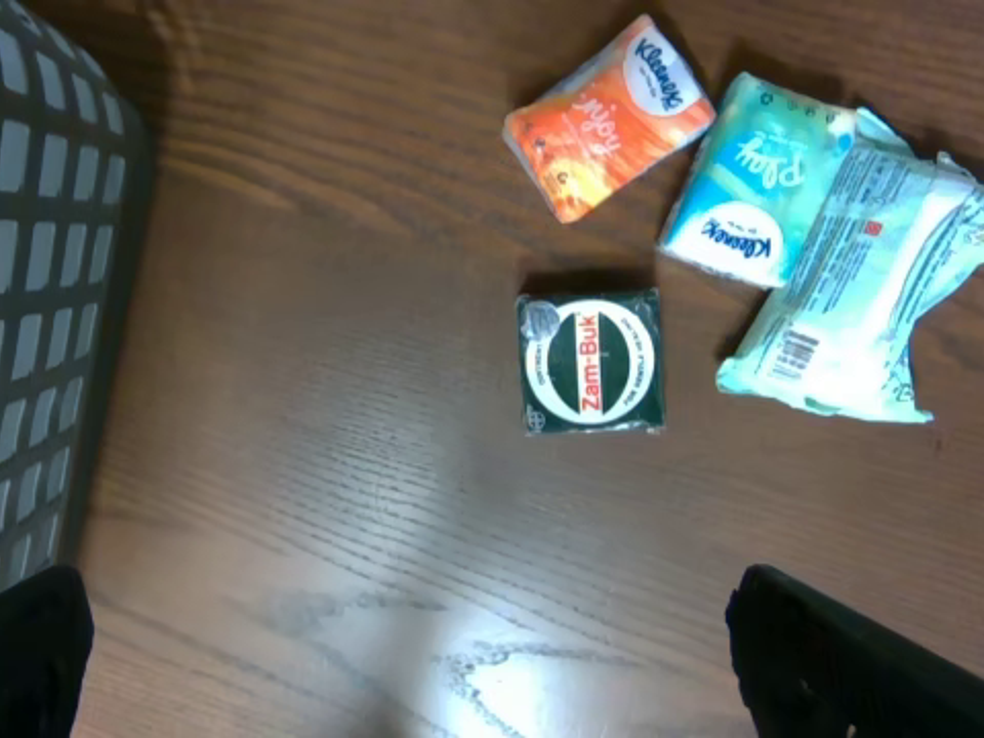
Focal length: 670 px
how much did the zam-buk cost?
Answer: can't tell from the photo
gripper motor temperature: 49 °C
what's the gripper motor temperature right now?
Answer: the gripper motor is at 49 °C.
What direction, left or right, puts the gripper in line with the green Zam-Buk tin seen at 591,363?
Answer: Easy: right.
From the fingertips, how far forward (along the gripper axis) is the teal tissue pack seen at 751,175? A rough figure will do.
Answer: 20 cm or so.
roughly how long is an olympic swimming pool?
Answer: an olympic swimming pool is 50 metres long.
How far to go forward till I'm level with the crumpled white-green pack seen at 868,288? A rough figure will do.
Answer: 18 cm forward.
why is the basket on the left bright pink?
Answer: it isn't pink, the basket on the left is a dark grey colour.
hmm, the teal tissue pack seen at 751,175... left of my hand or right?
Answer: Right, no doubt.
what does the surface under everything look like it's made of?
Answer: it looks like dark brown wood with a visible grain.
